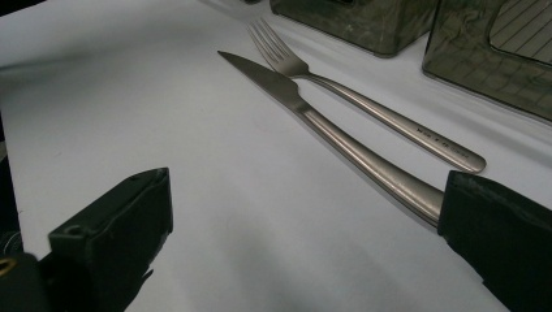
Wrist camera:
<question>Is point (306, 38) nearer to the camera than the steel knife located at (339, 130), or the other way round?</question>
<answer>steel knife located at (339, 130)</answer>
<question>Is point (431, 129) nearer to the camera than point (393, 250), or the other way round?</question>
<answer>point (393, 250)</answer>
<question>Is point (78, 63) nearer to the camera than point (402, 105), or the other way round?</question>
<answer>point (402, 105)</answer>
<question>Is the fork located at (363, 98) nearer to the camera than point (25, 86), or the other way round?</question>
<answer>fork located at (363, 98)</answer>
